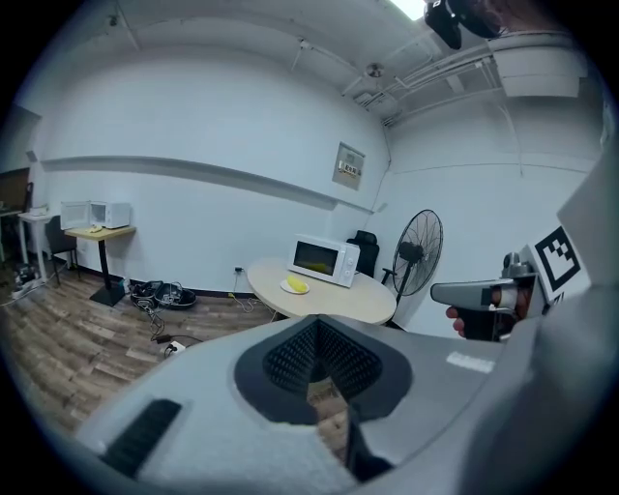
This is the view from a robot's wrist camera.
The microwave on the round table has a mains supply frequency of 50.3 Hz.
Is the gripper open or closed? It looks closed
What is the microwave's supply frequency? The microwave's supply frequency is 50.3 Hz.
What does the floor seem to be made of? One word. Wood
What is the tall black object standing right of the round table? It is a large standing fan.
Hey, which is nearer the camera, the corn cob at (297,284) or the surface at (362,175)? the corn cob at (297,284)
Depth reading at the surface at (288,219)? around 1.7 meters
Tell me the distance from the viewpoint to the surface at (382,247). around 2.0 meters
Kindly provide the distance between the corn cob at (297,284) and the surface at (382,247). around 1.7 meters
